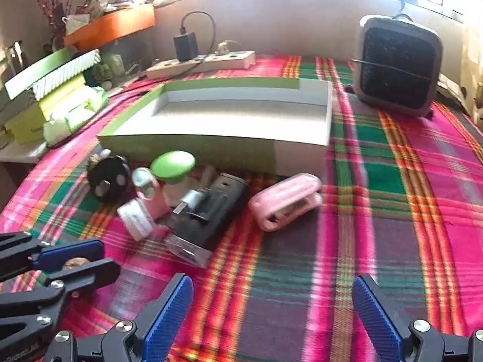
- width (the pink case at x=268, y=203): 0.025m
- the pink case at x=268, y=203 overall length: 0.047m
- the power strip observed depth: 0.428m
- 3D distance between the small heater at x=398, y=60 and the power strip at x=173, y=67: 0.448m
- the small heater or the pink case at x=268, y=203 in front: the pink case
